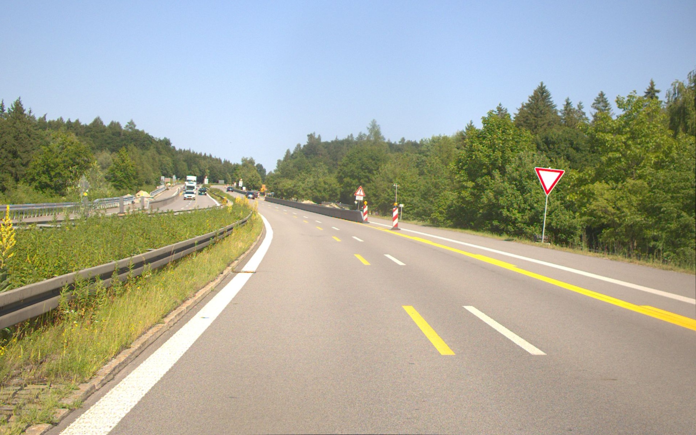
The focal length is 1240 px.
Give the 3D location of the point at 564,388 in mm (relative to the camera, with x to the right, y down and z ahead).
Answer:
(1774, 1409, 10061)

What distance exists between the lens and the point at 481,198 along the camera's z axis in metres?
73.5

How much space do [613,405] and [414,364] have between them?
2.67 m

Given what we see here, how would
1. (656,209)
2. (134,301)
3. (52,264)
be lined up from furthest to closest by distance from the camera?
(656,209) → (134,301) → (52,264)

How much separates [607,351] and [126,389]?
5.13 metres

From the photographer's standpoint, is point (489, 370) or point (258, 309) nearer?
point (489, 370)

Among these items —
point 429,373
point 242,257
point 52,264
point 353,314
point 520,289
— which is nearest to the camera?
point 429,373

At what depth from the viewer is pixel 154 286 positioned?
15.7m

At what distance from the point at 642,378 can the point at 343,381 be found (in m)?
2.55

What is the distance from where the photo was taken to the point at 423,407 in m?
9.13

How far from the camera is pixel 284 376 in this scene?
10.7m

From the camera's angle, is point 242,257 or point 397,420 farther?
point 242,257

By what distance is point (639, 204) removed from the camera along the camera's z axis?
4513 centimetres

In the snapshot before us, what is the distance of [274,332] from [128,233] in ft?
17.1

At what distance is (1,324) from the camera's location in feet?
31.3

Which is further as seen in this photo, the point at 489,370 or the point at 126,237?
the point at 126,237

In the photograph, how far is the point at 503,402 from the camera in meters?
9.31

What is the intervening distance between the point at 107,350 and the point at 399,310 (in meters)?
7.04

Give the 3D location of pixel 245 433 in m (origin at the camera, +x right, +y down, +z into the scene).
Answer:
(-0.65, 1.42, 8.04)

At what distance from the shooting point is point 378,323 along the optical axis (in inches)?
603

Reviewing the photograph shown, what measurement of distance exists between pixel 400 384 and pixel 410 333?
3962mm

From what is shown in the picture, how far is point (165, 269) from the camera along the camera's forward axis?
19446 mm

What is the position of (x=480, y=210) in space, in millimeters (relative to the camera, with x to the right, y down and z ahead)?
(8564, -161, 78940)
